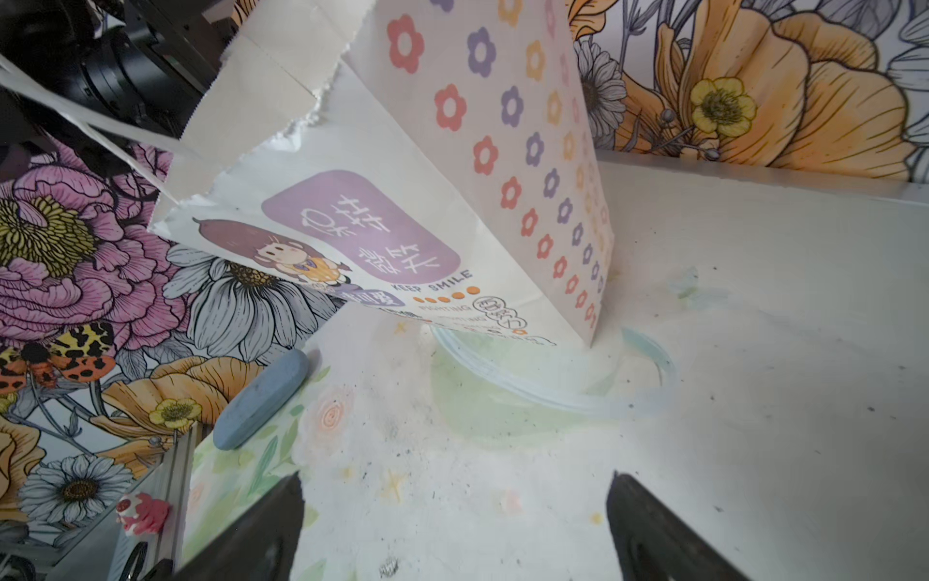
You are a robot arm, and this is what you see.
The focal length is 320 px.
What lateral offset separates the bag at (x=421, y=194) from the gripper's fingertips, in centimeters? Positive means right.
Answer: -1.2
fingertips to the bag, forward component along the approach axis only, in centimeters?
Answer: 7.2
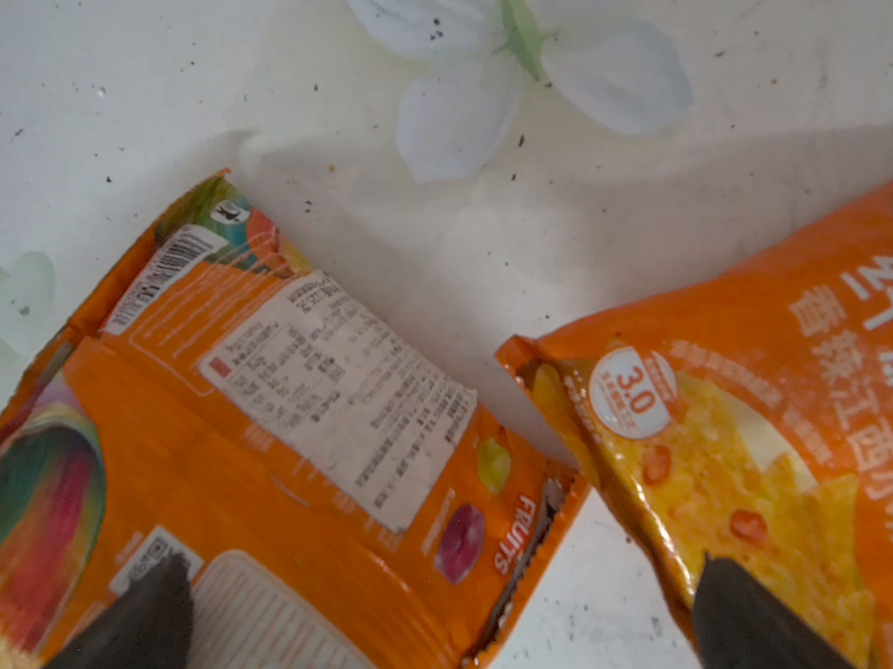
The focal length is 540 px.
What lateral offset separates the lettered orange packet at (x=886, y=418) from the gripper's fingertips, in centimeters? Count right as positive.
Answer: +10.1
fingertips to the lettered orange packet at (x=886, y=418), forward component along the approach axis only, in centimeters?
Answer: 3.3
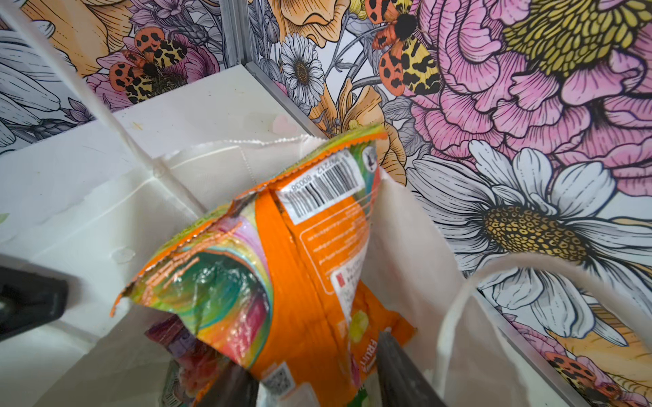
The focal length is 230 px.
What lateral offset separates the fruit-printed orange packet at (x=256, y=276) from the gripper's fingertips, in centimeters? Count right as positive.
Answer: -2.0
